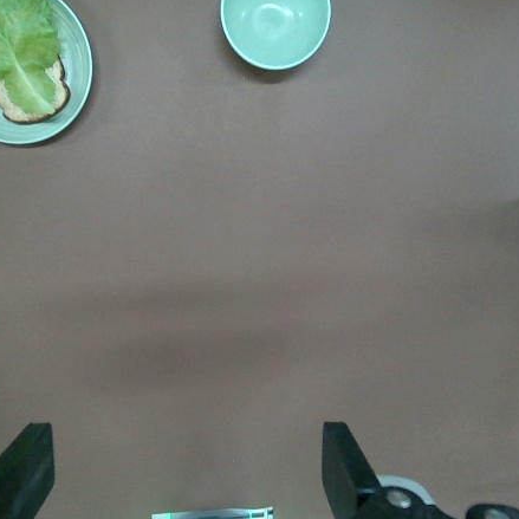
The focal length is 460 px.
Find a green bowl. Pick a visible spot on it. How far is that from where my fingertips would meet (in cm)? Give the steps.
Where the fingertips would meet: at (188, 432), depth ≈ 16.4 cm
Green bowl: at (276, 11), depth ≈ 58.9 cm
Forward = object depth − fingertip depth = 58.9 − 16.4 = 42.5 cm
Right of the fingertips ≈ 8.6 cm
Down from the fingertips ≈ -38.3 cm
Straight-line distance = √(forward² + right² + down²) = √(42.5² + 8.6² + (-38.3)²) = 57.9 cm
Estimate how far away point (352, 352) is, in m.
0.697
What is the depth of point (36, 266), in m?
0.649
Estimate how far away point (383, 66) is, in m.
0.622
